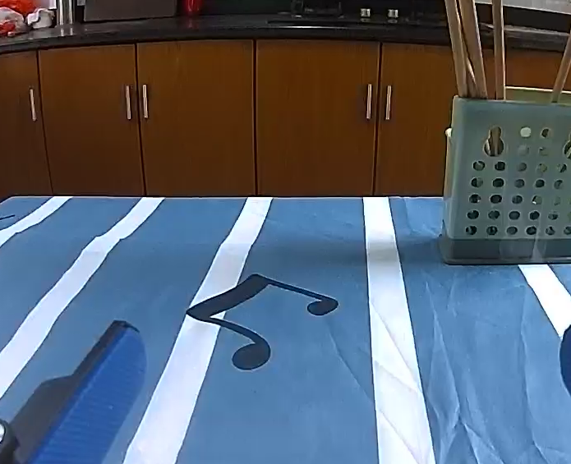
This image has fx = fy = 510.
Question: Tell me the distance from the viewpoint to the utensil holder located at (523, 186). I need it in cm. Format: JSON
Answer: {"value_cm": 37.4}

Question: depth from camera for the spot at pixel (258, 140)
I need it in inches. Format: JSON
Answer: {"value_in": 61.5}

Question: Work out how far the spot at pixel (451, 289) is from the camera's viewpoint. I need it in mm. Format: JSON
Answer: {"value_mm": 377}

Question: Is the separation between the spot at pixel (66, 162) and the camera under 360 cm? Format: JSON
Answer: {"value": true}

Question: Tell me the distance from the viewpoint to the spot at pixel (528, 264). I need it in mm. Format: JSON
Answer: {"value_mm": 402}

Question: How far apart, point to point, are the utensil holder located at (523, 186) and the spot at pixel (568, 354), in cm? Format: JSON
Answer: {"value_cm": 30.6}

